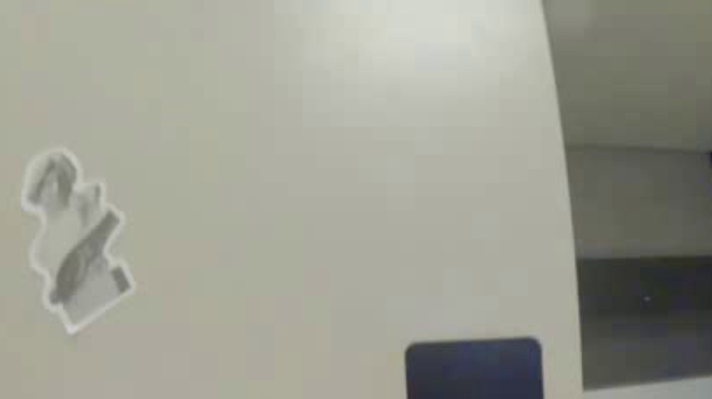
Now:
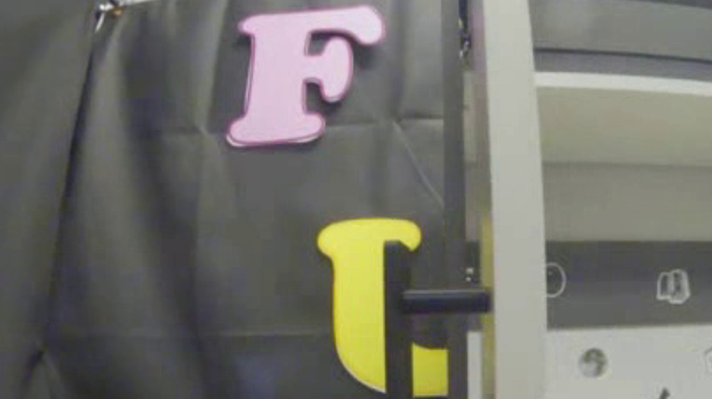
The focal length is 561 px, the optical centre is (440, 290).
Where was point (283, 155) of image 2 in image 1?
hidden
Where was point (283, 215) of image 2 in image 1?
hidden
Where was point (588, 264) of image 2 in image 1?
hidden
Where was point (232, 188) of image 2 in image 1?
hidden
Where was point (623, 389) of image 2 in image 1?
out of view
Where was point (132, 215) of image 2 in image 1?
out of view
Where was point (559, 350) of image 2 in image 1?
out of view
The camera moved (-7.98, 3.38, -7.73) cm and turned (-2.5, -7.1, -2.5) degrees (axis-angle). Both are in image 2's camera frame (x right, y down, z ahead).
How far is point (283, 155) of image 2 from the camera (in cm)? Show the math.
Same point in image 1: hidden, so can't triangulate
Depth by eye ~ 87.0 cm
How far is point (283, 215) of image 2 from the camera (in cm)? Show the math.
Same point in image 1: hidden, so can't triangulate
Depth by eye ~ 86.9 cm
